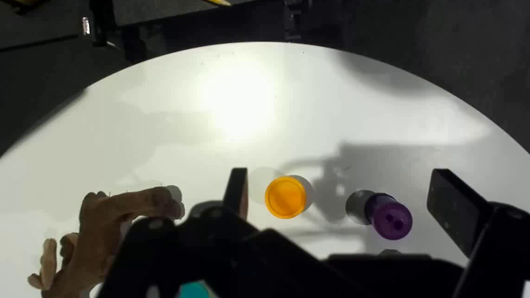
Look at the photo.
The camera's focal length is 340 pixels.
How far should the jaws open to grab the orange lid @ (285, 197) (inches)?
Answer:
Close to 2 inches.
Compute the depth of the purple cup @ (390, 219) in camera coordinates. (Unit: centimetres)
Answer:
40 centimetres or so.
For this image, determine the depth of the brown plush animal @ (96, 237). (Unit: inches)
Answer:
It's roughly 17 inches from the lens.
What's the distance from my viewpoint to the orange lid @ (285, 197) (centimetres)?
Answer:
Roughly 40 centimetres from the viewpoint.
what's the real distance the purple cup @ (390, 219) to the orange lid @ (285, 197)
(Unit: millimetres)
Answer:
About 127 millimetres apart.
